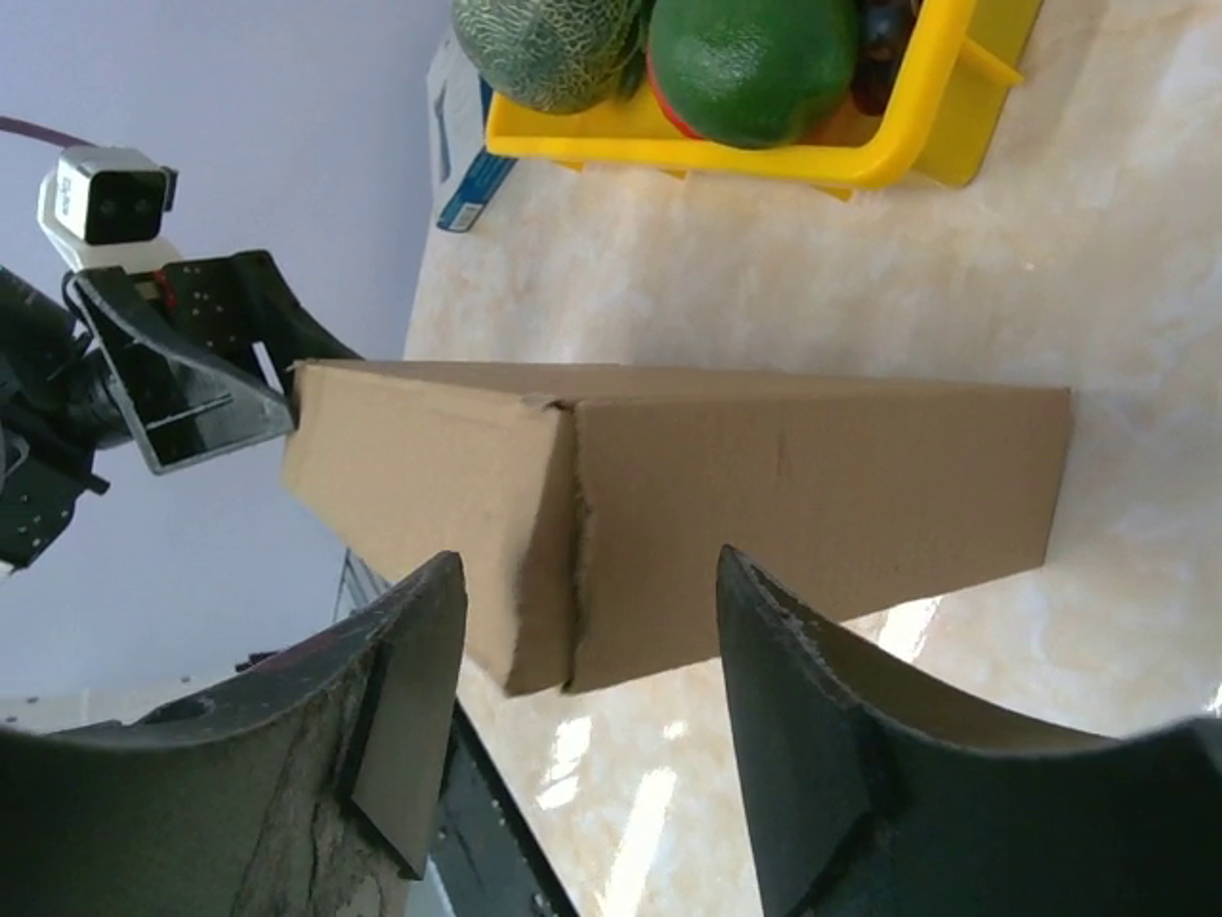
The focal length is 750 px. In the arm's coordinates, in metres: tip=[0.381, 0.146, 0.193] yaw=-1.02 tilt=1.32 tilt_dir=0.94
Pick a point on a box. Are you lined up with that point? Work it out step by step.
Box: at (587, 488)
Spot straight below the gripper: (592, 566)
Gap right in the image: about 0.008 m
Gap up in the image: about 0.014 m
Image right, in the arm's axes = (cos(yaw), sin(yaw)) = (cos(-1.02), sin(-1.02)) = (0.523, -0.852)
Image up, in the arm's axes = (-sin(yaw), cos(yaw)) = (0.852, 0.523)
Move = gap right * image right + gap up * image up = 0.008 * (0.523, -0.852) + 0.014 * (0.852, 0.523) = (0.016, 0.001) m
New position = tip + move = (0.381, 0.146) + (0.016, 0.001) = (0.397, 0.147) m
Distance to move = sqrt(0.016^2 + 0.001^2) = 0.016 m
Lined up (within 0.02 m)? 0.016 < 0.02, so yes
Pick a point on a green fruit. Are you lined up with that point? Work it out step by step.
Green fruit: at (749, 71)
Spot straight below the gripper: (592, 566)
Gap right in the image: about -0.020 m, after correcting for the viewing angle (in raw pixels, the point is right of the landing spot)
Gap up in the image: about 0.167 m
Image right, in the arm's axes = (cos(yaw), sin(yaw)) = (cos(-1.02), sin(-1.02)) = (0.523, -0.852)
Image up, in the arm's axes = (-sin(yaw), cos(yaw)) = (0.852, 0.523)
Move = gap right * image right + gap up * image up = -0.020 * (0.523, -0.852) + 0.167 * (0.852, 0.523) = (0.132, 0.104) m
New position = tip + move = (0.381, 0.146) + (0.132, 0.104) = (0.513, 0.250) m
Distance to move = sqrt(0.132^2 + 0.104^2) = 0.168 m
Lined up (within 0.02 m)? 0.168 >= 0.02, so no
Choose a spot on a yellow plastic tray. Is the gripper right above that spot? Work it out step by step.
Yellow plastic tray: at (936, 128)
Spot straight below the gripper: (592, 566)
Gap right in the image: about 0.007 m
Gap up in the image: about 0.158 m
Image right, in the arm's axes = (cos(yaw), sin(yaw)) = (cos(-1.02), sin(-1.02)) = (0.523, -0.852)
Image up, in the arm's axes = (-sin(yaw), cos(yaw)) = (0.852, 0.523)
Move = gap right * image right + gap up * image up = 0.007 * (0.523, -0.852) + 0.158 * (0.852, 0.523) = (0.138, 0.077) m
New position = tip + move = (0.381, 0.146) + (0.138, 0.077) = (0.519, 0.223) m
Distance to move = sqrt(0.138^2 + 0.077^2) = 0.158 m
Lined up (within 0.02 m)? 0.158 >= 0.02, so no
